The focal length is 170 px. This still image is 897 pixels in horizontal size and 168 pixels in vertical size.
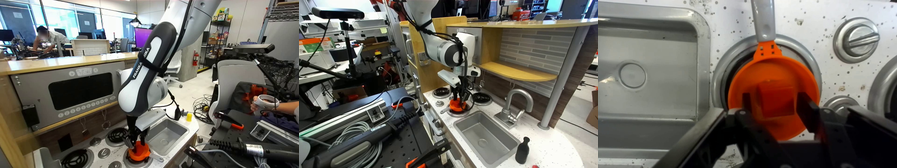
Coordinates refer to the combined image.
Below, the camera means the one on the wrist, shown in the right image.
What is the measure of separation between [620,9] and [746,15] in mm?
137

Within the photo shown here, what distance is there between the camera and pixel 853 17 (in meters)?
0.20

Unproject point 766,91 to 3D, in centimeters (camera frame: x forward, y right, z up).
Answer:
(16.3, 1.8, -0.7)

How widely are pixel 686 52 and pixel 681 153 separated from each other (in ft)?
0.70

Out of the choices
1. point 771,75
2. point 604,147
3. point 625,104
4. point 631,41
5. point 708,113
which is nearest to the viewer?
point 708,113

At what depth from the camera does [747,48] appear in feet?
0.64

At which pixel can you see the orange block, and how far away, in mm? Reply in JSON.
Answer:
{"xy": [777, 102], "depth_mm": 164}

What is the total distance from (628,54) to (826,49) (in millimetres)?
286

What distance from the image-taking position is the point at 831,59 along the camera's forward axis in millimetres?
213

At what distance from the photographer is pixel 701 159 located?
8.6 centimetres

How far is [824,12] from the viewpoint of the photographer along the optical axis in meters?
0.20

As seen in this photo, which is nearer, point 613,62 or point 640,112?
point 613,62

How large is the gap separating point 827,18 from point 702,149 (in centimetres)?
19.7

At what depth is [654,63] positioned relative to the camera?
10.65 inches

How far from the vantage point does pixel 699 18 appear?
7.49 inches

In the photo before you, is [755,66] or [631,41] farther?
[631,41]

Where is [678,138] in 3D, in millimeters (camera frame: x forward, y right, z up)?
(248, -100, -79)

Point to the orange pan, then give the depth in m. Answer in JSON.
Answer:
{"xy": [743, 77], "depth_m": 0.174}

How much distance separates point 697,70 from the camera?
0.662 ft
